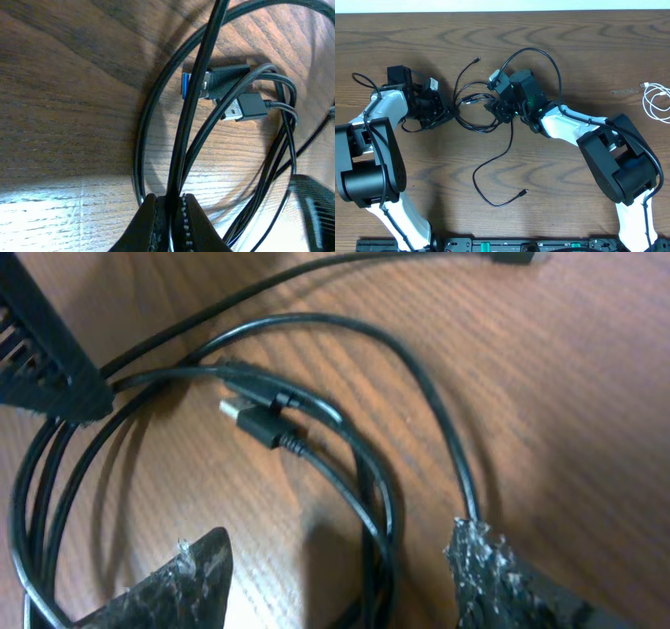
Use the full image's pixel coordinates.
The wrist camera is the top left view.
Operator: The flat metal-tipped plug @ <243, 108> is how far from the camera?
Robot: 12.4 centimeters
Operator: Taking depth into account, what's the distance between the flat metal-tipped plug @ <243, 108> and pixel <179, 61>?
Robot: 5.1 centimeters
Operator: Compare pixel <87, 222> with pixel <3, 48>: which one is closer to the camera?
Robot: pixel <3, 48>
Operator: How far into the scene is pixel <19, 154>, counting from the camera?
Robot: 7.1 centimeters
